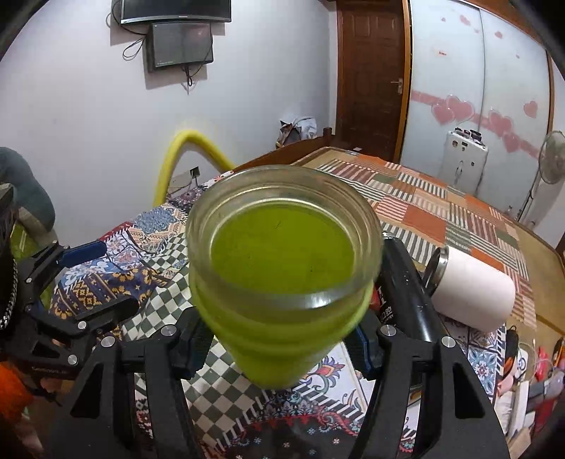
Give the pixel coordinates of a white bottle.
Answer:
[473,290]

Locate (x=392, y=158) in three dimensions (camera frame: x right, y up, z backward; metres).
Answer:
(1.389, 0.912, -2.241)

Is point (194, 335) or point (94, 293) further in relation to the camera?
point (94, 293)

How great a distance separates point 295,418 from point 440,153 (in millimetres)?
2121

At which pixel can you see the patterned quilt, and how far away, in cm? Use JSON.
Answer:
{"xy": [247, 388], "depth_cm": 17.0}

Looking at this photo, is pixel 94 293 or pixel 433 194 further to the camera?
pixel 433 194

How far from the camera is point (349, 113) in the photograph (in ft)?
7.565

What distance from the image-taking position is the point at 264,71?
4.455 ft

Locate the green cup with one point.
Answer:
(283, 282)

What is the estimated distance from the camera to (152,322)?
8.43 inches

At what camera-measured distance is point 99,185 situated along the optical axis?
2.668ft

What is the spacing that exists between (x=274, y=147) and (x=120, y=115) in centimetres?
135.0

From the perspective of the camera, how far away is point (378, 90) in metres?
1.906

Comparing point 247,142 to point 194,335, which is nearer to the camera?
point 194,335

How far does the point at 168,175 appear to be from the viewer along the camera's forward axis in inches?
43.60

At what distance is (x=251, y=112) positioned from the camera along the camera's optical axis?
1.467 meters

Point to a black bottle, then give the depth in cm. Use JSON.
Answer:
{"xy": [406, 282], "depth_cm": 19.3}

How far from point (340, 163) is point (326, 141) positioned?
0.330 metres

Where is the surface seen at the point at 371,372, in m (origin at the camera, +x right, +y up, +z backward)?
(0.034, -0.049, -0.061)

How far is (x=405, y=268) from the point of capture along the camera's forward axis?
0.209 meters

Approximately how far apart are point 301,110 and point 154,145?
154.6 cm
